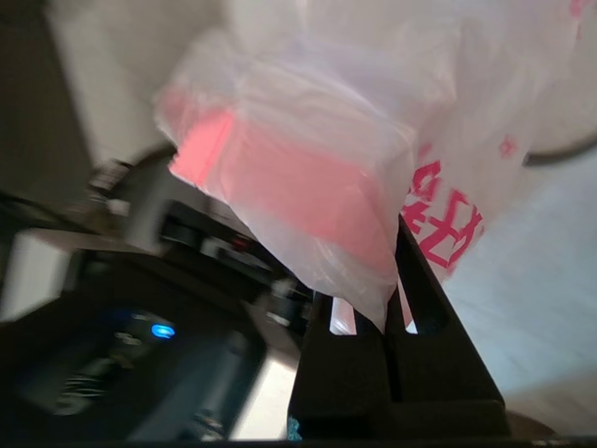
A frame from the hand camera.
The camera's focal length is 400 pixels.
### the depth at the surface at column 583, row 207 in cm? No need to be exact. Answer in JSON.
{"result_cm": 60}

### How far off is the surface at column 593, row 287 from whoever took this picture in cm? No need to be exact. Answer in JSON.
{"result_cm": 69}

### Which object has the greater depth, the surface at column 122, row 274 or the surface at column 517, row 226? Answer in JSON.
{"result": "surface at column 517, row 226"}

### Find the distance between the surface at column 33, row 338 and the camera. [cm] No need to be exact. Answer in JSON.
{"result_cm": 36}

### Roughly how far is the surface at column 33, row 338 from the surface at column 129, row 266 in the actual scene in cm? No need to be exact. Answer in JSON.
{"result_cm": 14}

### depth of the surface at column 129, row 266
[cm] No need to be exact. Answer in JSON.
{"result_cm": 49}

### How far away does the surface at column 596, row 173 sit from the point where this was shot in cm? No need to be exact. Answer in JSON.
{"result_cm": 56}

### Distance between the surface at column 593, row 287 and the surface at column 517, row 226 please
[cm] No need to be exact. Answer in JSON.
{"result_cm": 19}

